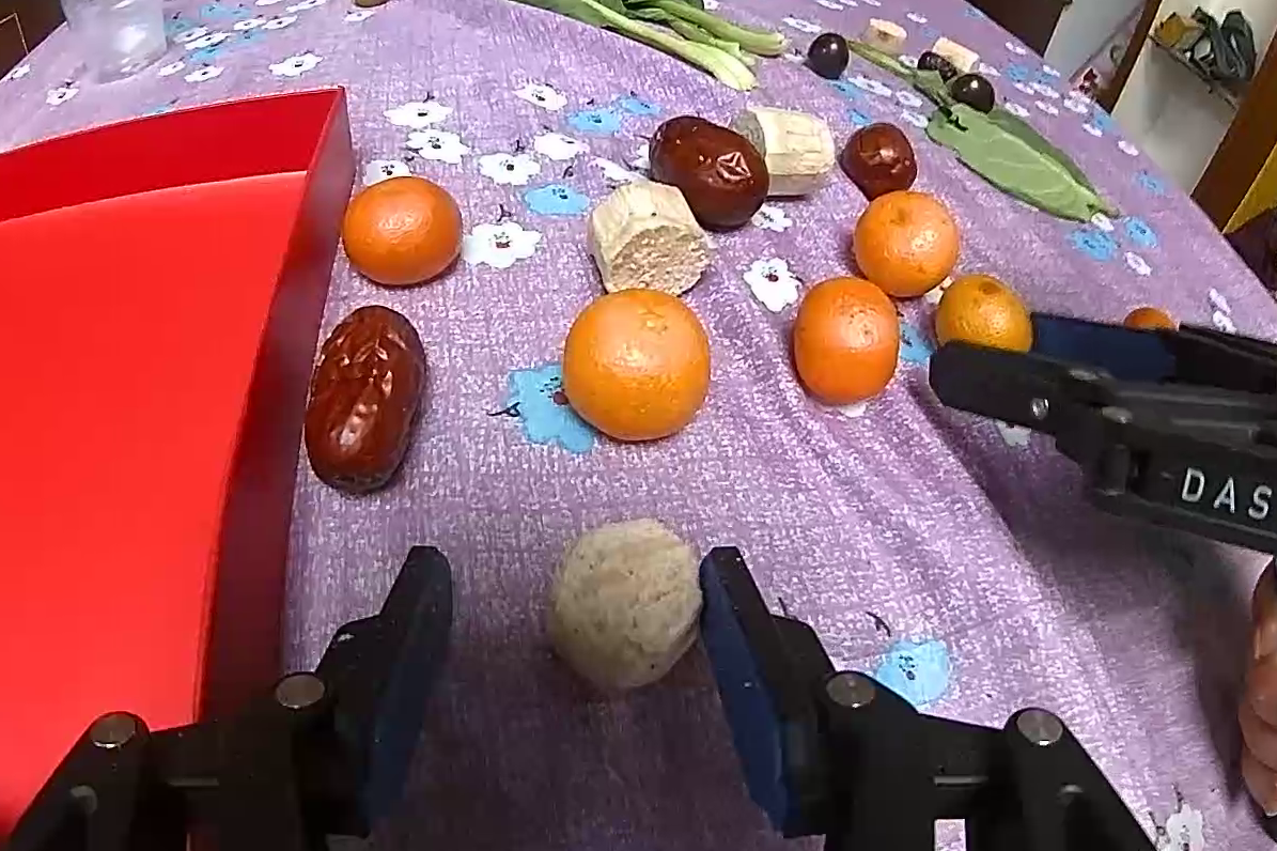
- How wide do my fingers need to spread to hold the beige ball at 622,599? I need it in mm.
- 27 millimetres wide.
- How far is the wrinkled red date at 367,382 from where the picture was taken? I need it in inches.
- I'd estimate 5.2 inches.
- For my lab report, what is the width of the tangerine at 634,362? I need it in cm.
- roughly 3.3 centimetres
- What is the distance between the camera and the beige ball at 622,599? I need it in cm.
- Depth: 10.9 centimetres.
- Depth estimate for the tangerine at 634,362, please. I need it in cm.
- Estimated at 14.1 centimetres.
